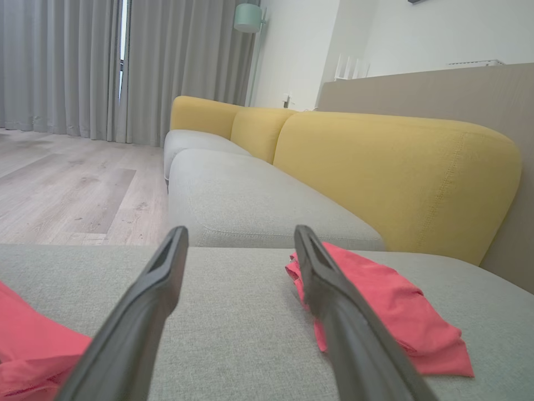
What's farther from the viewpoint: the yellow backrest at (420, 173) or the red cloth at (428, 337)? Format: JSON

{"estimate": "yellow backrest"}

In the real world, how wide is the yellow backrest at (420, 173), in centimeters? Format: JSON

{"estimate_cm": 40.4}

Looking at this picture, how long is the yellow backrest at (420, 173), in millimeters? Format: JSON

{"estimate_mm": 1102}

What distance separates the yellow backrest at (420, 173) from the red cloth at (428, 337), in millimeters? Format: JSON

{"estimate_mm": 607}

